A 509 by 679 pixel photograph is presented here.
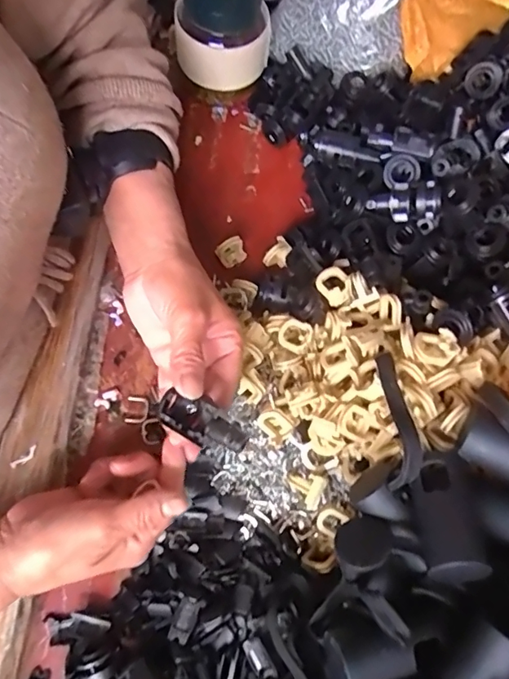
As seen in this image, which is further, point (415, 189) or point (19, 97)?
point (415, 189)

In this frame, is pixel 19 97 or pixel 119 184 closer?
pixel 19 97

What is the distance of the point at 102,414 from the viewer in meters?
0.357

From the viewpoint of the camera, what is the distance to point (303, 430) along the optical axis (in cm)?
32.9

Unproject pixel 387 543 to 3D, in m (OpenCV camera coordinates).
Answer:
(0.072, 0.110, 0.259)

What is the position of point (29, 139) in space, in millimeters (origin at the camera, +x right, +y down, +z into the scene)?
(-112, -99, 238)

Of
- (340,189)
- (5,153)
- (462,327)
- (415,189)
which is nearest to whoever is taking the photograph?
(5,153)

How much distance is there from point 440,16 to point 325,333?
0.286 meters

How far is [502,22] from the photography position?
1.351 ft

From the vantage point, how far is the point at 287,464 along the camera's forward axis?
12.98 inches

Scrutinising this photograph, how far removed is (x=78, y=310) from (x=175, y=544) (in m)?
0.184

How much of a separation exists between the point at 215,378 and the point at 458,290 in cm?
19.0

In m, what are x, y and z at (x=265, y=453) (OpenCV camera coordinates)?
(0.008, 0.079, 0.332)

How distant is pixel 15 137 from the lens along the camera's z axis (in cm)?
23.1

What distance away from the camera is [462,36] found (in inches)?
16.64

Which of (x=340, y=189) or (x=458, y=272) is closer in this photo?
(x=458, y=272)

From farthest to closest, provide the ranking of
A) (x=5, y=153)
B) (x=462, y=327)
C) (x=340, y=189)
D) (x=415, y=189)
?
(x=340, y=189)
(x=415, y=189)
(x=462, y=327)
(x=5, y=153)

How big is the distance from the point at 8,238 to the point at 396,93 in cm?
31.7

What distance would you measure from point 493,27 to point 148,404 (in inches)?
17.08

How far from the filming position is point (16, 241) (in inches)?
9.55

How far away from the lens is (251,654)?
11.30 inches

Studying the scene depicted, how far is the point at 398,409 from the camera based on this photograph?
0.892ft

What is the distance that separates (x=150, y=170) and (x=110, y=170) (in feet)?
0.090
